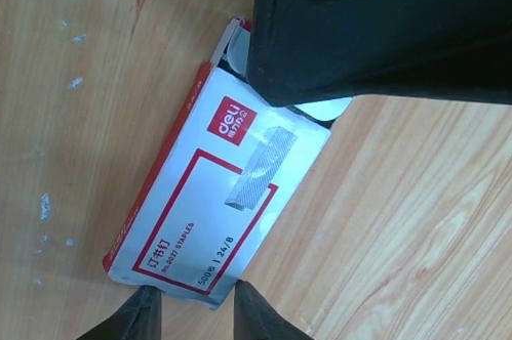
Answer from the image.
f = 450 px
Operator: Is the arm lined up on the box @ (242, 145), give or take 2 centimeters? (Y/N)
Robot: N
